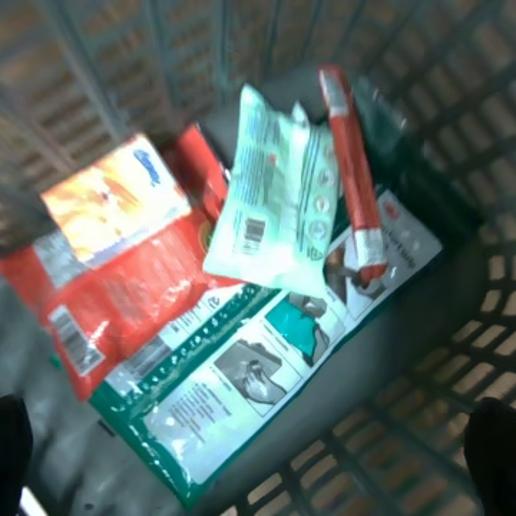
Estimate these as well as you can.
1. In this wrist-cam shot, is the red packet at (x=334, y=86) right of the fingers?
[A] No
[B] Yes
[B]
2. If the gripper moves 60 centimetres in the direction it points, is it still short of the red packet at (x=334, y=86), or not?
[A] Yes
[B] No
[B]
